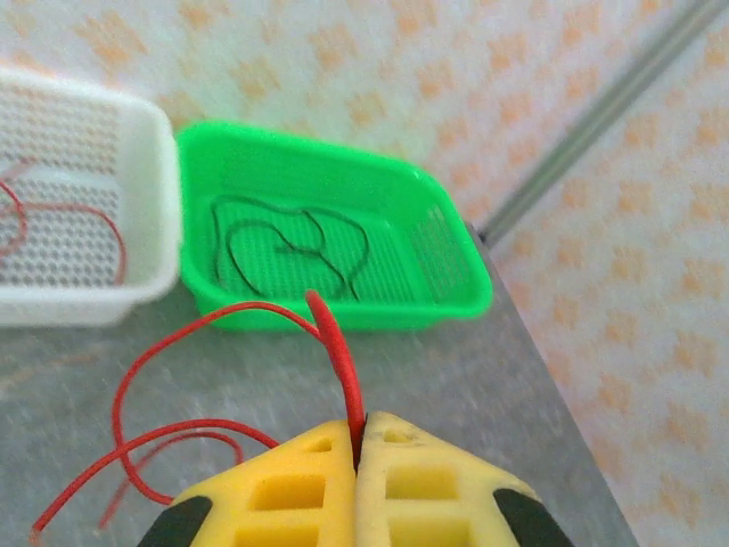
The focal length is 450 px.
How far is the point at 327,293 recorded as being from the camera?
56.2 centimetres

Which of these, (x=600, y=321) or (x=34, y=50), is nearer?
(x=34, y=50)

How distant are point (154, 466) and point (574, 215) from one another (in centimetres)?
66.6

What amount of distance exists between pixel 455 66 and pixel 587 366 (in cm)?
47.5

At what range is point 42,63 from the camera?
43.4 centimetres

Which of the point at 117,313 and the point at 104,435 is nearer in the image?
the point at 104,435

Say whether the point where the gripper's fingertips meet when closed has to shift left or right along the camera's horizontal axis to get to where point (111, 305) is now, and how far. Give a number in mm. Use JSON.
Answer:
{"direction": "left", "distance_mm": 208}

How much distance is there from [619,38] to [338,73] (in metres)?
0.37

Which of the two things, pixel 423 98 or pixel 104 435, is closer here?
pixel 104 435

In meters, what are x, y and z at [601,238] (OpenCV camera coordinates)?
(0.365, -0.054, 0.668)

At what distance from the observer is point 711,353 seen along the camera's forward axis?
54.0 centimetres

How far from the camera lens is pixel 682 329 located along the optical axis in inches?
22.33

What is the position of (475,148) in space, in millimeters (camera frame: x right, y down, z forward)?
(177, -191, 680)

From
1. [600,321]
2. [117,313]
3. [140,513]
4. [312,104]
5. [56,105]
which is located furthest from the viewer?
[600,321]

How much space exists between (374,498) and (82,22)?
0.51 meters

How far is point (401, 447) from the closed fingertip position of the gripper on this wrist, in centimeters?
1.9

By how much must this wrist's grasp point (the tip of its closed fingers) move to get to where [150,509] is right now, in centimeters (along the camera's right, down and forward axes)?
(-16.6, 15.2, 25.9)

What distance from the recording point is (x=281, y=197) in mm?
619

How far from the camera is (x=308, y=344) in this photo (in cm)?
50.9

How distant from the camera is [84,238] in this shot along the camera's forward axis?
463 millimetres

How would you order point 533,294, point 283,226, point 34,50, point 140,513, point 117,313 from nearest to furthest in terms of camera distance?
point 140,513 < point 117,313 < point 34,50 < point 283,226 < point 533,294

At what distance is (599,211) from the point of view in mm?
674

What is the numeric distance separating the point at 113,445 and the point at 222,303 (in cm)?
14.6

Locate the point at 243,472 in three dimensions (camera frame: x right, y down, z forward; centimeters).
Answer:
(-1.8, 3.0, 6.9)

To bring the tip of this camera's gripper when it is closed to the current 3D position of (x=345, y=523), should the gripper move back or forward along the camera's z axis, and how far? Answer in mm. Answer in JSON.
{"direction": "back", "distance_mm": 37}

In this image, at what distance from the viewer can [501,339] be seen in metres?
0.66

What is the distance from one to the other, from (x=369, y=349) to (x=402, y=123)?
306 mm
